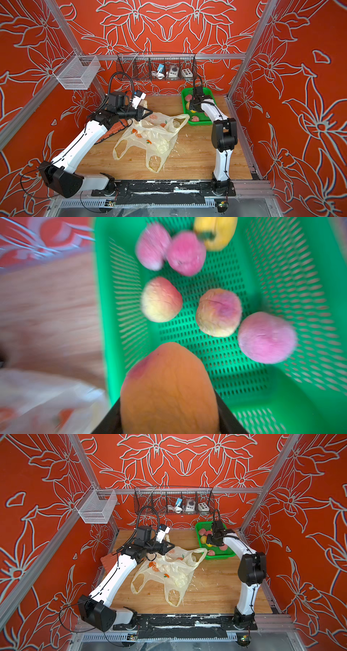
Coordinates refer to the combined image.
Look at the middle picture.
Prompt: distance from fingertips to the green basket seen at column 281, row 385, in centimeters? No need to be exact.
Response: 20

